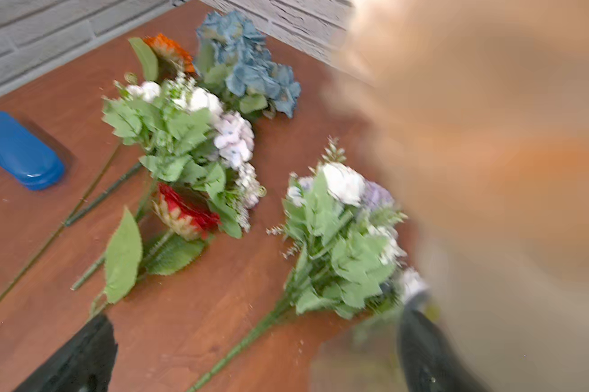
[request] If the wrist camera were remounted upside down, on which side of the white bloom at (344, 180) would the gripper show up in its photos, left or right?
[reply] Right.
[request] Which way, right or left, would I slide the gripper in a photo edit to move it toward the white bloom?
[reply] Right.
